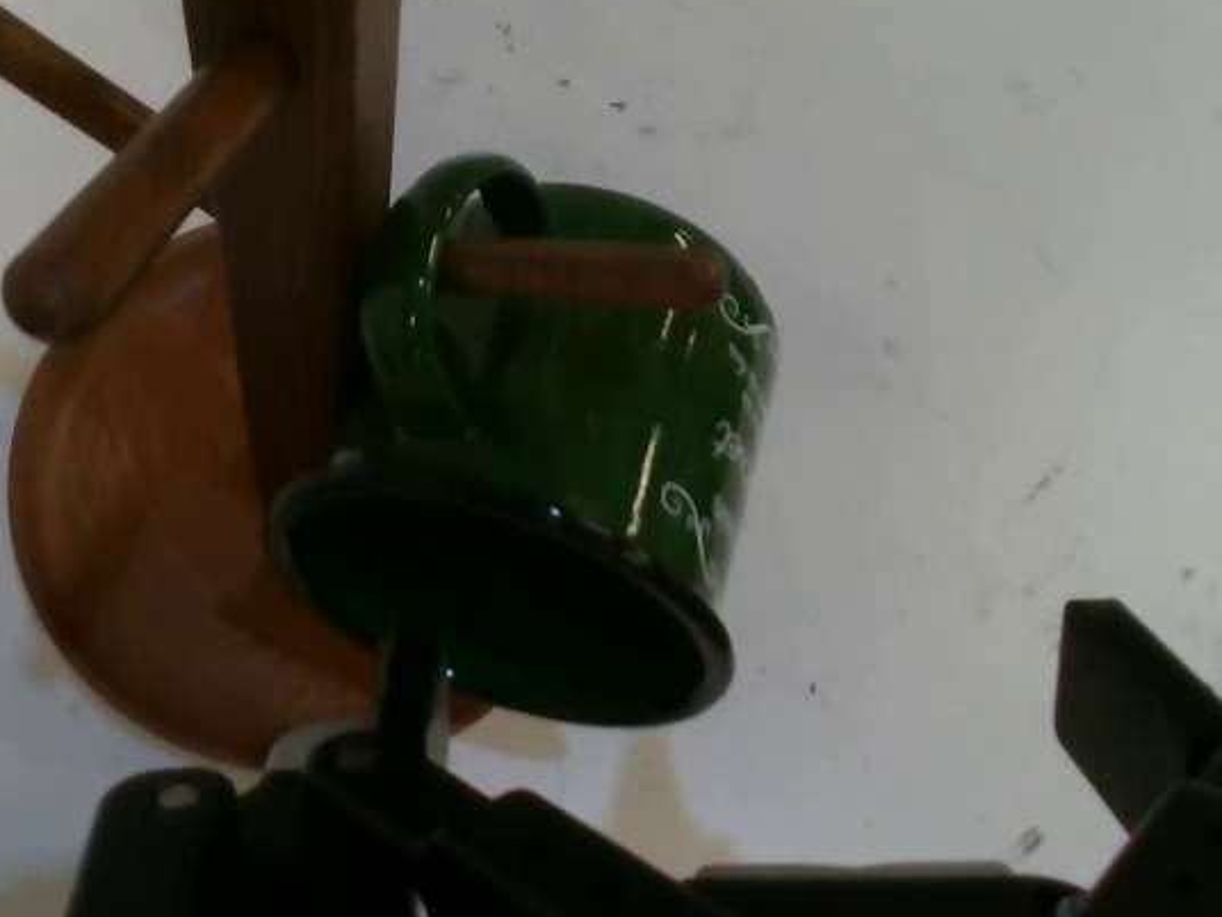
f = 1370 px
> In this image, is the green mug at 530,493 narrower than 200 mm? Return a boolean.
True
